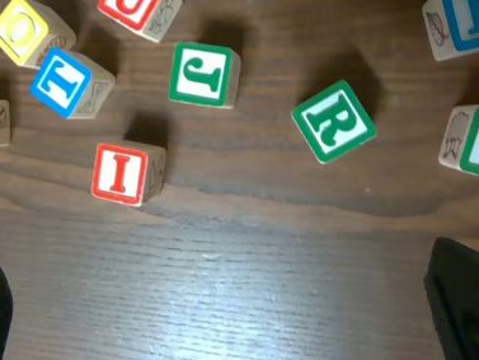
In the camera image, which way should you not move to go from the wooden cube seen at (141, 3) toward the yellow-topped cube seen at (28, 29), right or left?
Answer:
right
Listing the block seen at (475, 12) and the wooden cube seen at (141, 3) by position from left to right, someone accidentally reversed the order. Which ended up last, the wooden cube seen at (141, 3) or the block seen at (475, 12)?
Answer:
the wooden cube
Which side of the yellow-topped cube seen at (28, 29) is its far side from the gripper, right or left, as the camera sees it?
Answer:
left
